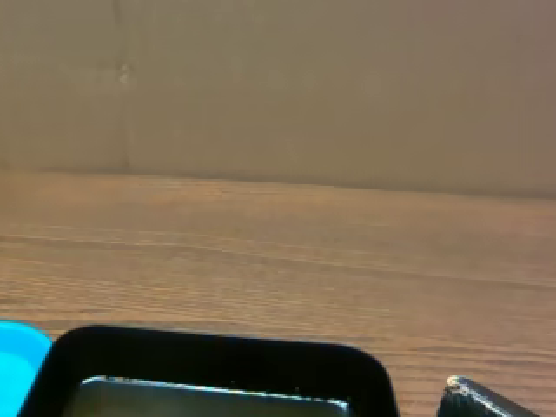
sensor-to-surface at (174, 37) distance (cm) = 55.2
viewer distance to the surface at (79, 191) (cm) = 56.9
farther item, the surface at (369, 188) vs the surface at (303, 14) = surface at (369, 188)
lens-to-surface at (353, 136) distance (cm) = 59.9
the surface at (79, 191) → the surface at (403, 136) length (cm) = 33.7
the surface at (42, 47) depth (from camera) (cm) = 55.6
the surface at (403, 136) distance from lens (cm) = 59.8
